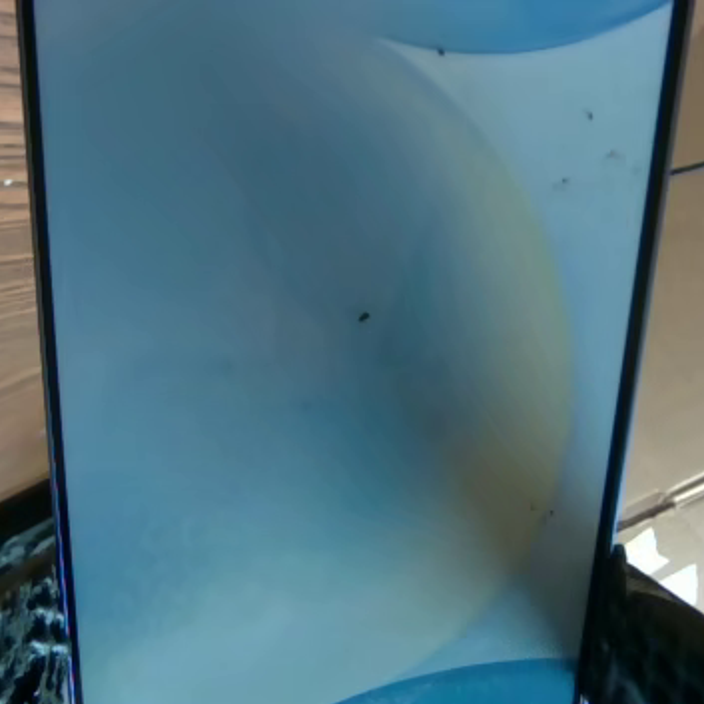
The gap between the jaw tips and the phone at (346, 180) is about 5.8 cm.
